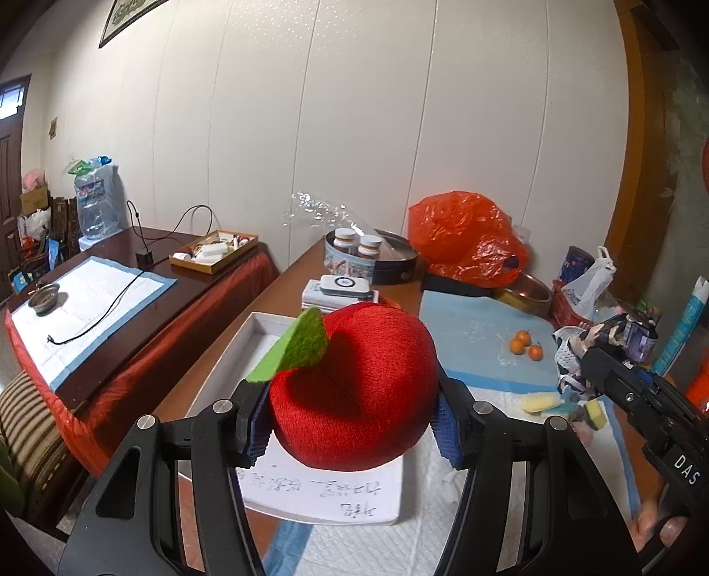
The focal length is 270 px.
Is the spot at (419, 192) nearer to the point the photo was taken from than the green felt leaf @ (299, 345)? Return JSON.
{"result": false}
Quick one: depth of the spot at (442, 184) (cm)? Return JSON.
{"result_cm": 77.2}
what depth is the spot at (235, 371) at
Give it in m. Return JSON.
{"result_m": 0.377}
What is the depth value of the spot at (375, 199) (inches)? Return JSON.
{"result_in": 33.3}
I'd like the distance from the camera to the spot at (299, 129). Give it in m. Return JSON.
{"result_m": 0.783}
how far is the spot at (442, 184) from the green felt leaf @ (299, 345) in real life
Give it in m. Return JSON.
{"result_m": 0.835}
